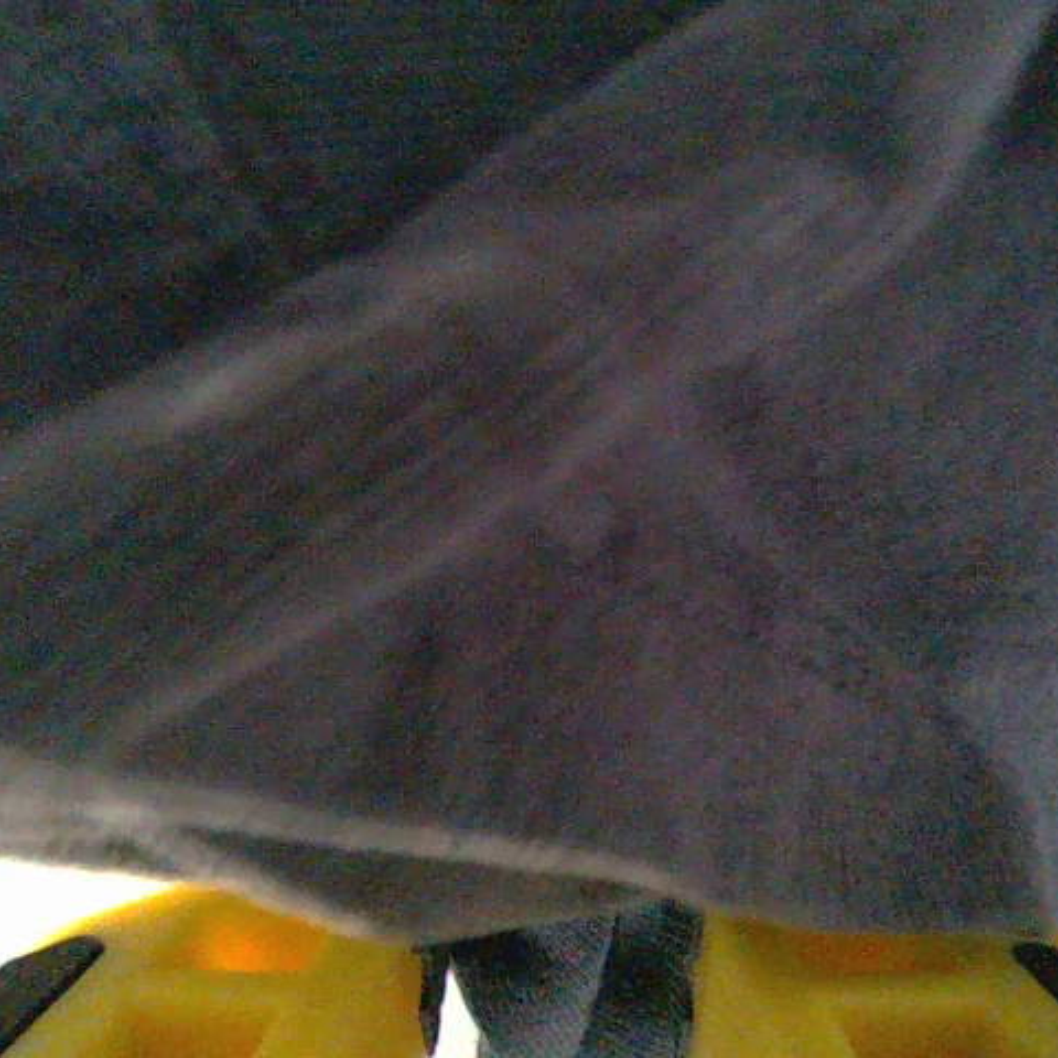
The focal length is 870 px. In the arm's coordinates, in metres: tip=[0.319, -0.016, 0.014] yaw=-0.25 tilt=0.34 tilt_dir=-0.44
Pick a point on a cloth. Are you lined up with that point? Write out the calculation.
Cloth: at (470, 479)
Spot straight below the gripper: (555, 852)
Offset right in the picture ≈ -0.006 m
Offset up in the picture ≈ 0.045 m
Picture right, in the arm's axes = (cos(yaw), sin(yaw)) = (cos(-0.25), sin(-0.25)) = (0.969, -0.247)
Picture up, in the arm's axes = (-sin(yaw), cos(yaw)) = (0.247, 0.969)
Move = offset right × picture right + offset up × picture up = -0.006 × (0.969, -0.247) + 0.045 × (0.247, 0.969) = (0.005, 0.045) m
Target = tip + move = (0.319, -0.016) + (0.005, 0.045) = (0.324, 0.029) m
Length of the move = √(0.005² + 0.045²) = 0.045 m
Lined up (within 0.02 m)? 0.045 ≥ 0.02, so no
